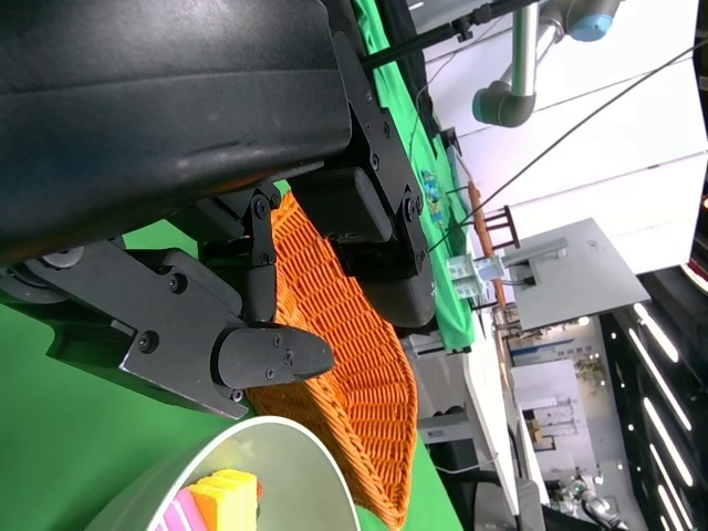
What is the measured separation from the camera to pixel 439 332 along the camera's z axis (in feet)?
3.437

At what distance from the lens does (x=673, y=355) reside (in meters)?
4.579

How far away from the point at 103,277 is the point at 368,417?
454mm

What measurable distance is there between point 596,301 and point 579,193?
88.0 cm

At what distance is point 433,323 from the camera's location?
40.71 inches

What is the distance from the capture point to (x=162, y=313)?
8.4 centimetres

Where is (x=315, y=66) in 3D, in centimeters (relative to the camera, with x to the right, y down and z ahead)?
(-0.9, -3.9, 8.4)

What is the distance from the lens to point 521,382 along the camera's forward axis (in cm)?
516.1

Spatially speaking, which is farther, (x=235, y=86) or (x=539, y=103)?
(x=539, y=103)

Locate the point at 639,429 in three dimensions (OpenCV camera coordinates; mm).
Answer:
(3092, 1809, 4760)

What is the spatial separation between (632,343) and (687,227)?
3222mm

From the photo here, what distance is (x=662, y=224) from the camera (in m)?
2.023

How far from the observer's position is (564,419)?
5000 mm

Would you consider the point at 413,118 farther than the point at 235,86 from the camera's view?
Yes

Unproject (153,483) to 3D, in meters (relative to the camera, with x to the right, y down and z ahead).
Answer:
(-0.086, 0.089, 0.177)

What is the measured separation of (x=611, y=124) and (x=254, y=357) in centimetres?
202.1

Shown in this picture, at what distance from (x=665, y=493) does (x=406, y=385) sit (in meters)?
5.762

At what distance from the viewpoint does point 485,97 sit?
138.0 centimetres

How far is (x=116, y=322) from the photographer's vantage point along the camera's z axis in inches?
3.02

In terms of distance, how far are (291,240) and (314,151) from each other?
0.367 m

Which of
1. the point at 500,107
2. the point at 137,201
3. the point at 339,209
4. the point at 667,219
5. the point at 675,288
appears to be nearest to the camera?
the point at 137,201

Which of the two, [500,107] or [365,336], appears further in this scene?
[500,107]

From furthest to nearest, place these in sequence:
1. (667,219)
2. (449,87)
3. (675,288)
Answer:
(675,288) → (667,219) → (449,87)
